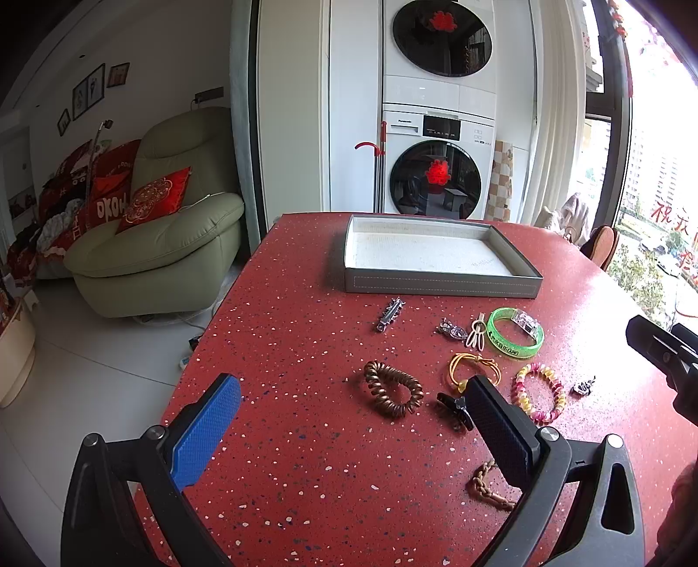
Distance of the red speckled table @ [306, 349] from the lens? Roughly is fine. ~27 centimetres
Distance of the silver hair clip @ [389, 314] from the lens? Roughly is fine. ~30 centimetres
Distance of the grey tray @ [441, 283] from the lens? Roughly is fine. ~33 centimetres
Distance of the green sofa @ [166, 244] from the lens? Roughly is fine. ~81 centimetres
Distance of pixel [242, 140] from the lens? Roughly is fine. ~93 centimetres
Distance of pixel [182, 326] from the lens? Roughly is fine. ~107 centimetres
